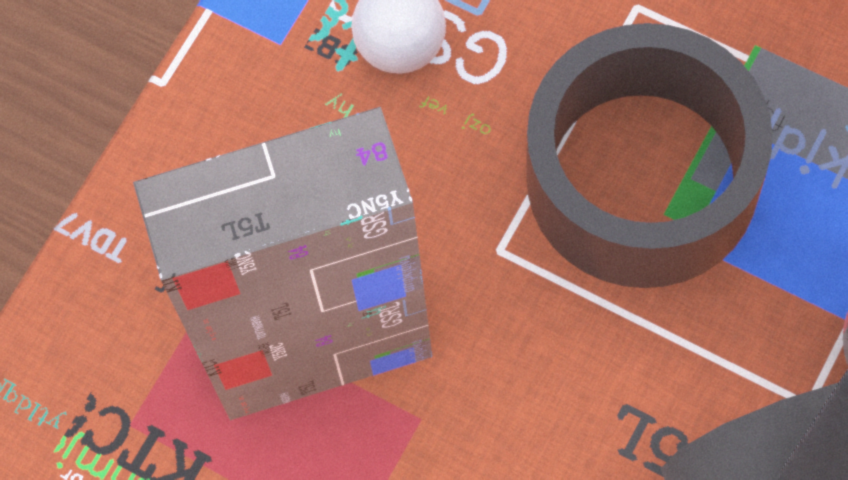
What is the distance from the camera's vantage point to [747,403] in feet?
2.702

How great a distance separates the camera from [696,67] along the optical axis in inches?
32.71

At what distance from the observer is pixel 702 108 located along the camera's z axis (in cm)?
86.0

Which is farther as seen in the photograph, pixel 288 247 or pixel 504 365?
pixel 504 365

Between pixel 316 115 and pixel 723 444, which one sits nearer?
pixel 723 444

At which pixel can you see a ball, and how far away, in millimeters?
(398, 33), 847 millimeters

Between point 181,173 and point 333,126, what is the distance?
53 millimetres

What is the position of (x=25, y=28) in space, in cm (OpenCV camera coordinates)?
(-37.8, -20.0, 193.8)

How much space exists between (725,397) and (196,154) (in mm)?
245

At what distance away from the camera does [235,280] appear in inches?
27.03

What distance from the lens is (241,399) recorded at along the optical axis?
2.652ft

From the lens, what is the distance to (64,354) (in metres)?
0.843

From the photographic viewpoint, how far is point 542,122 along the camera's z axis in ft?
2.682

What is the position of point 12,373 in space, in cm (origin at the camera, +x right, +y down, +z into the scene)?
(-16.9, 5.5, 84.1)

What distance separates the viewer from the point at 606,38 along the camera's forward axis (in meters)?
0.829

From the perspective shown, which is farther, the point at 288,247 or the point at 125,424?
the point at 125,424

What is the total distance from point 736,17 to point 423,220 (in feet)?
0.536

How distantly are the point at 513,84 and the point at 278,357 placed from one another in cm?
17.7
